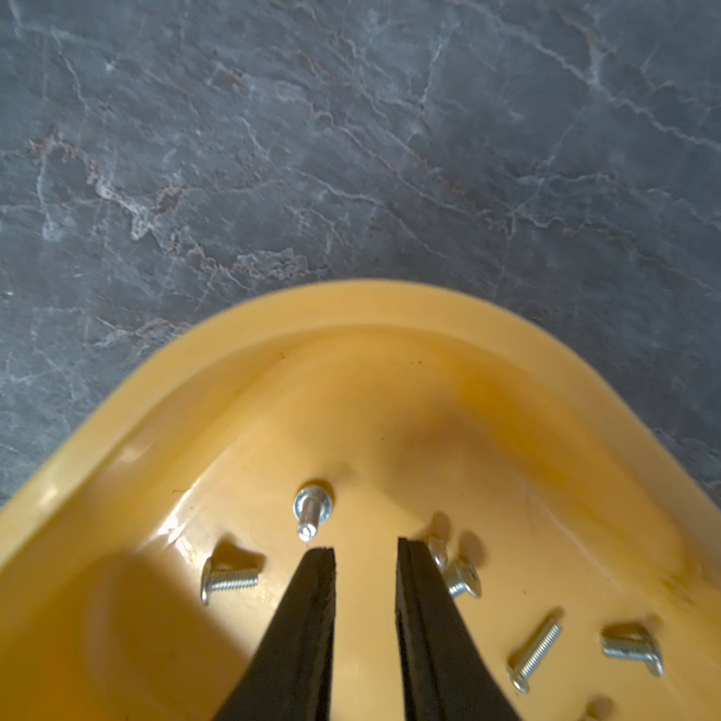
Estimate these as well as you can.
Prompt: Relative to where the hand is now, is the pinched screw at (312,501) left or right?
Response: left

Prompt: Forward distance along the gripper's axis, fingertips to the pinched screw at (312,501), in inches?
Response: 1 in

